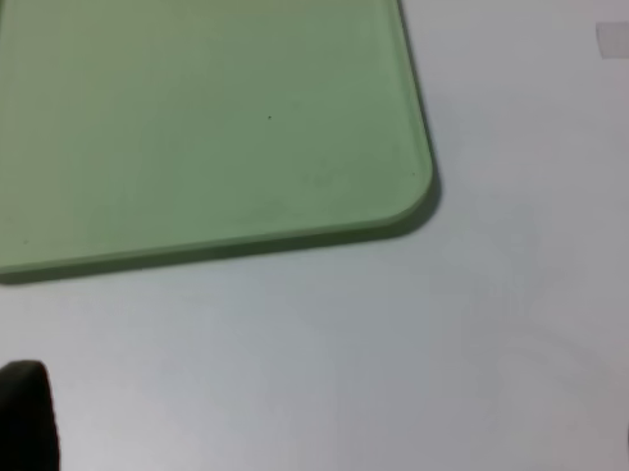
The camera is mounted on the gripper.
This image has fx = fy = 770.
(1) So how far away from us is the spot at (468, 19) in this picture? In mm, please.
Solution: 468
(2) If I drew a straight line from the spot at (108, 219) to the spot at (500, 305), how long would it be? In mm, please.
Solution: 205
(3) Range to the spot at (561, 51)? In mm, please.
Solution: 451
